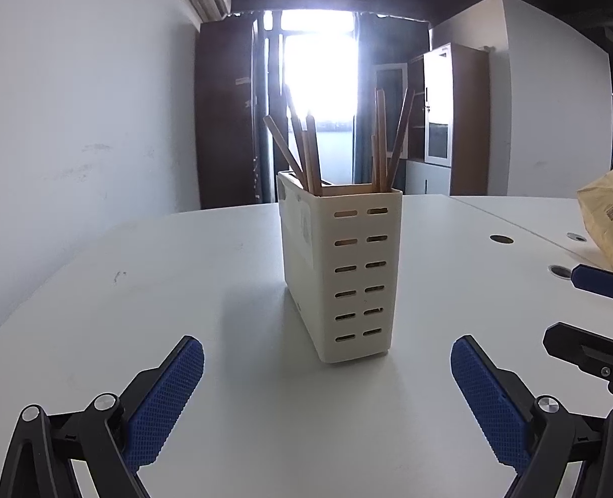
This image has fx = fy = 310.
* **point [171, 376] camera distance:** 8.5 centimetres
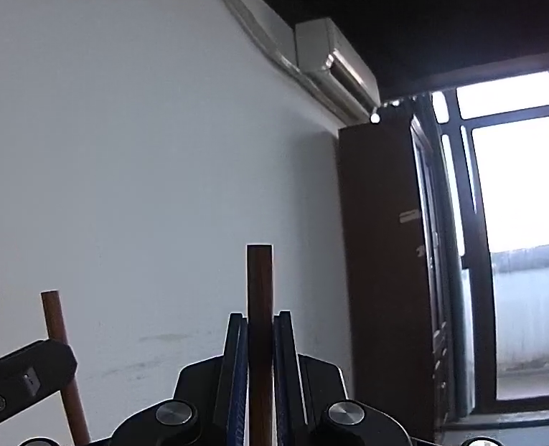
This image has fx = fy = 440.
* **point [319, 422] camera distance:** 7.5 centimetres
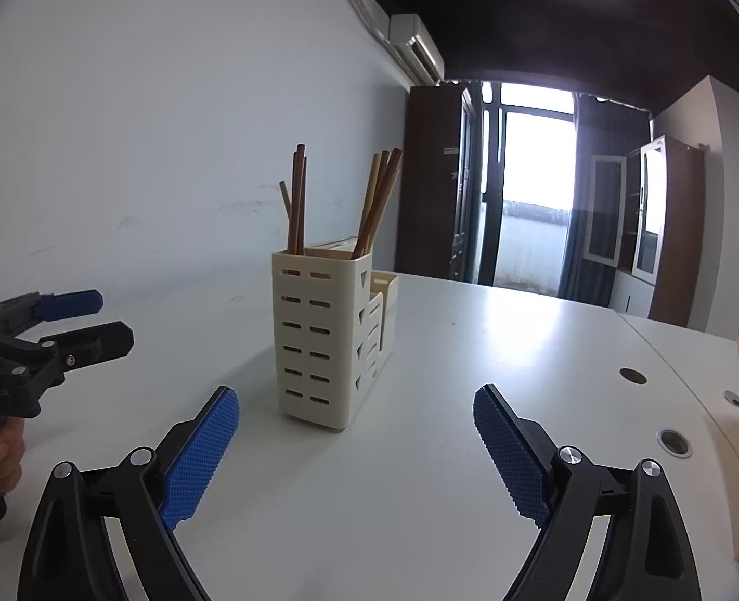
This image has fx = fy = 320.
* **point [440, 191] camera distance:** 215.5 centimetres
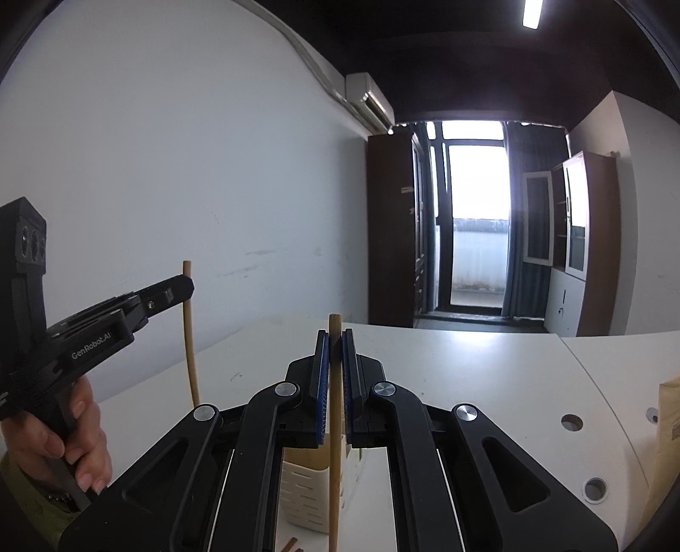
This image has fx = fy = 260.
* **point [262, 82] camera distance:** 97.3 centimetres
